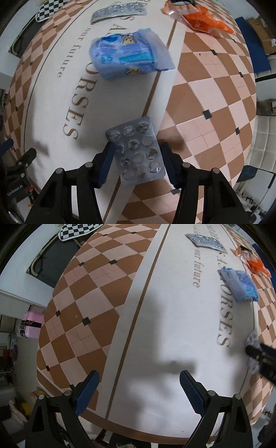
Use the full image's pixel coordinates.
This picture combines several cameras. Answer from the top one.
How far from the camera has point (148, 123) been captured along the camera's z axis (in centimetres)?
11.6

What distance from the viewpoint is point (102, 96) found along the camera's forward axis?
4.70 inches

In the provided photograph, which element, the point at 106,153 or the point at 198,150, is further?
the point at 198,150

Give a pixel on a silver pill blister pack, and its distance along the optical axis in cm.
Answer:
[138,151], 11.3 cm

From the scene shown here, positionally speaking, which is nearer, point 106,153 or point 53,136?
point 106,153

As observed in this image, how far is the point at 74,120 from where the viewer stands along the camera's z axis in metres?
0.118

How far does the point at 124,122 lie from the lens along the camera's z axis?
0.117 m

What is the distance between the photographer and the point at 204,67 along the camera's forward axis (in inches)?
4.91

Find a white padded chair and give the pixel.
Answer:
(262, 148)

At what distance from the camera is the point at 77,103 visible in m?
0.119

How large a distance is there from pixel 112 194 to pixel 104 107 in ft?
0.390

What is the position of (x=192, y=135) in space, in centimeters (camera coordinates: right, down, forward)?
(6.8, 2.4, 11.7)

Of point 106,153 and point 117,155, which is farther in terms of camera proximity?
point 117,155

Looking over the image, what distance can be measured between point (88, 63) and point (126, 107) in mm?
83

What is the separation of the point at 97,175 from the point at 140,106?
8.3 cm

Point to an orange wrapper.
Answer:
(200, 18)

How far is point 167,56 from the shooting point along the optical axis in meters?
0.119

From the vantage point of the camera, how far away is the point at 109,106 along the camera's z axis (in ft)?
0.389

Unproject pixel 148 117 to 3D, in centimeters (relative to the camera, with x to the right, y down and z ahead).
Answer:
(1.3, 0.1, 11.8)

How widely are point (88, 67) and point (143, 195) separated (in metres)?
0.193

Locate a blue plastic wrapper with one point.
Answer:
[127,55]
